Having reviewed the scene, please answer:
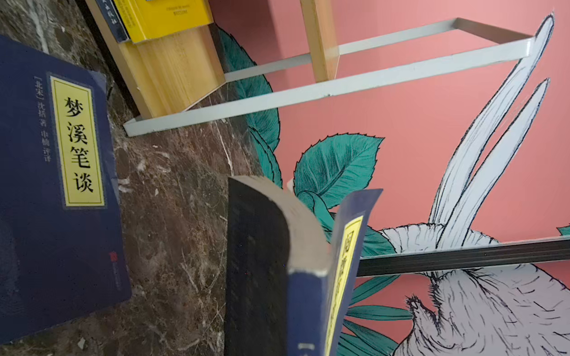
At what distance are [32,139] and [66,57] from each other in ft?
0.29

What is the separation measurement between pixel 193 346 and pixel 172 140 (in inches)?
9.36

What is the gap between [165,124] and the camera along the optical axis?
30.8cm

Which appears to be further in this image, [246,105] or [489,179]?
[489,179]

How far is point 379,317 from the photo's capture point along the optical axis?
2.045 ft

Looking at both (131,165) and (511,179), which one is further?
(511,179)

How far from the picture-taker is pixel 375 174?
0.66 metres

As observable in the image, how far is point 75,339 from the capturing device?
9.05 inches

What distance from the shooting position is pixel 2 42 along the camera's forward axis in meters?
0.22

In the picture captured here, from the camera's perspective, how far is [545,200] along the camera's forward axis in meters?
0.62

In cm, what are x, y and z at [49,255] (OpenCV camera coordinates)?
(-16.3, 5.1, 21.5)

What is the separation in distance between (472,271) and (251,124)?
1.921 ft

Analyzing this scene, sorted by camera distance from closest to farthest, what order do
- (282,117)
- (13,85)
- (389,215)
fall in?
(13,85), (282,117), (389,215)

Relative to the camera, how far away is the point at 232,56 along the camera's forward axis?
24.09 inches

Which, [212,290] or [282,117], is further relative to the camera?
[282,117]

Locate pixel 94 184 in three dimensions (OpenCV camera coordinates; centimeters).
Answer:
(-15.5, 0.7, 26.0)

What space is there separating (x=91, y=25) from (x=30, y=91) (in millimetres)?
111

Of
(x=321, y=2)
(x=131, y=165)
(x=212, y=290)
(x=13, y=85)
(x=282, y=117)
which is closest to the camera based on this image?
(x=13, y=85)

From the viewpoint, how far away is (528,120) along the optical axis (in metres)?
0.57

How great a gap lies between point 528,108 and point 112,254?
694 mm

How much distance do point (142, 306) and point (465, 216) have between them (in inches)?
25.93

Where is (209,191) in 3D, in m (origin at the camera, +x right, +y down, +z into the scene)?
(-0.109, 0.022, 0.456)

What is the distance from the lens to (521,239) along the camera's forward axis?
65.7 cm
